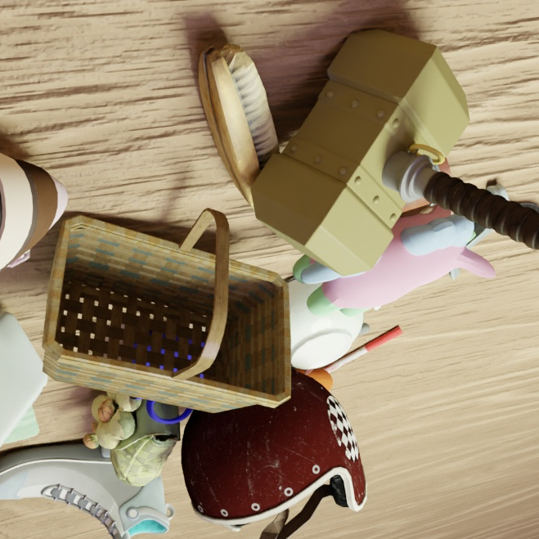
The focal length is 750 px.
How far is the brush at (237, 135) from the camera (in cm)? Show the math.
Edge pixels: (201, 53), (252, 206)
Physical size parallel to the image plane ~ 14.0 cm
Apparent size = sqrt((252 - 201)**2 + (206 - 53)**2) = 161 px
Depth = focal length * physical size / apparent size = 750 * 14.0 / 161 = 65.2 cm
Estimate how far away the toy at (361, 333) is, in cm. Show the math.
Edge pixels: (310, 369), (368, 323)
Physical size parallel to the image plane ~ 10.3 cm
Apparent size = sqrt((368 - 310)**2 + (369 - 323)**2) = 74 px
Depth = focal length * physical size / apparent size = 750 * 10.3 / 74 = 104.4 cm
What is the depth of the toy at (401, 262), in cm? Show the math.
Edge pixels: (295, 283), (475, 235)
Physical size parallel to the image plane ~ 20.0 cm
Apparent size = sqrt((475 - 295)**2 + (283 - 235)**2) = 186 px
Depth = focal length * physical size / apparent size = 750 * 20.0 / 186 = 80.6 cm
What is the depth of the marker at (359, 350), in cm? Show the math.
Edge pixels: (326, 371), (401, 328)
Physical size parallel to the image plane ~ 12.8 cm
Apparent size = sqrt((401 - 326)**2 + (371 - 328)**2) = 86 px
Depth = focal length * physical size / apparent size = 750 * 12.8 / 86 = 111.6 cm
